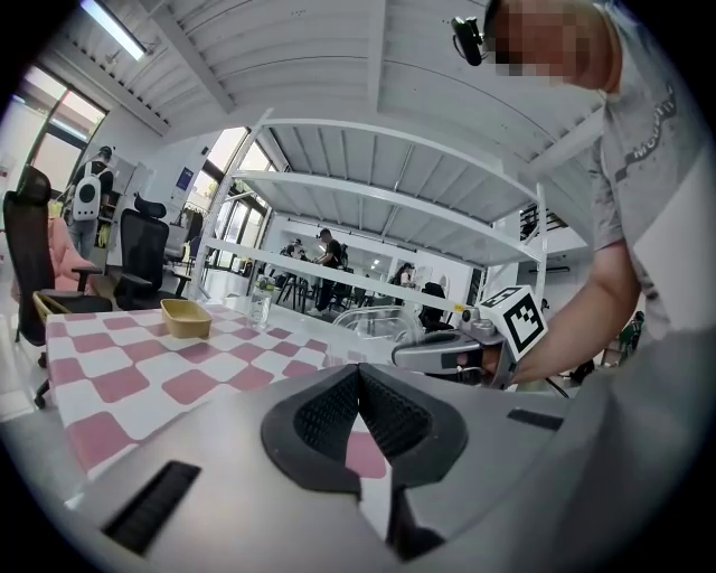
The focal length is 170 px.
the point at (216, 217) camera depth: 0.754 m
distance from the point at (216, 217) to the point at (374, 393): 1.133 m
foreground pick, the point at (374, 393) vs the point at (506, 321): the point at (374, 393)
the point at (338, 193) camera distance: 0.854 m
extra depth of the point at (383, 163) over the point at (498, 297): 0.853 m
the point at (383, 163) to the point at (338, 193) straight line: 0.494 m
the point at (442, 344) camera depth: 0.189 m
